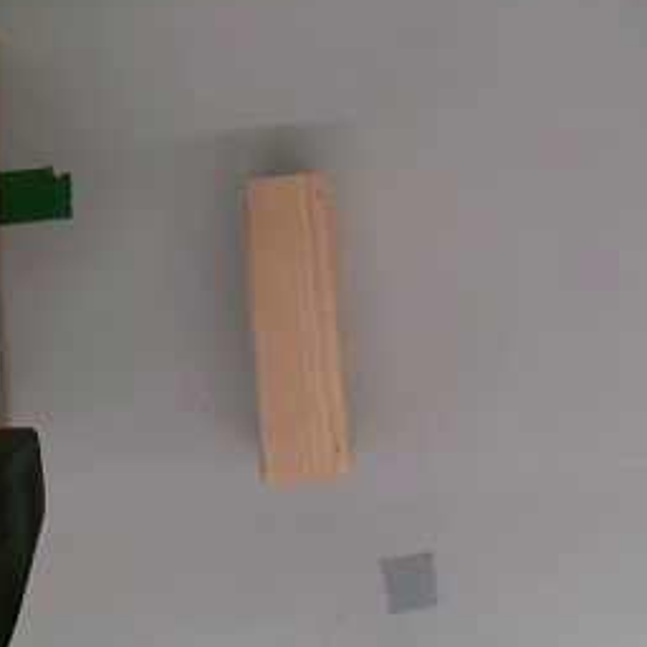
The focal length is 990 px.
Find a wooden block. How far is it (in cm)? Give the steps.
Pixel: (304, 441)
Edge pixels: (285, 179), (307, 478)
Apparent size = sqrt((307 - 285)^2 + (478 - 179)^2) = 300 px
Physical size ≈ 12.3 cm
Distance from the camera = focal length * physical size / apparent size = 990 * 12.3 / 300 = 40.6 cm
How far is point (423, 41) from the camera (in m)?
0.473
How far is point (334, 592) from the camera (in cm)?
45.3
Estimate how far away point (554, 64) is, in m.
0.470
